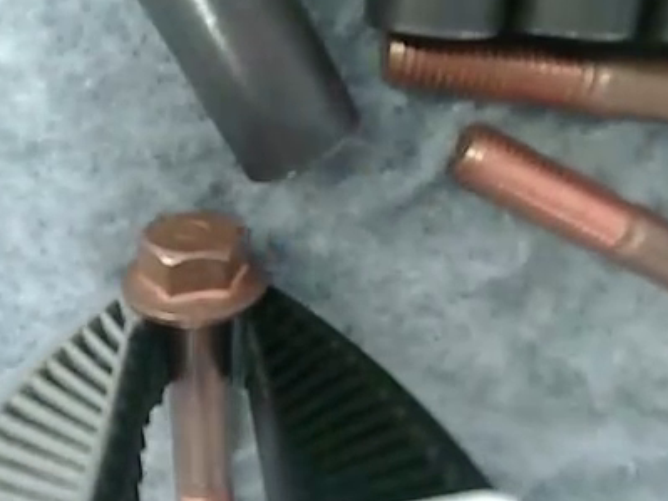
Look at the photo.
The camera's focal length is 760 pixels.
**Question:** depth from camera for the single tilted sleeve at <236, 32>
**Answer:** 3.6 inches

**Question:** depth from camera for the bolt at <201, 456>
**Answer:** 4.8 inches

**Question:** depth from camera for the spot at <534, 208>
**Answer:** 4.5 inches

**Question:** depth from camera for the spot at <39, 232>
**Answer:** 4.6 inches

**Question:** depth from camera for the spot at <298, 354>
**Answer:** 4.2 inches

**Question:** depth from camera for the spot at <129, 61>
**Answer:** 4.2 inches

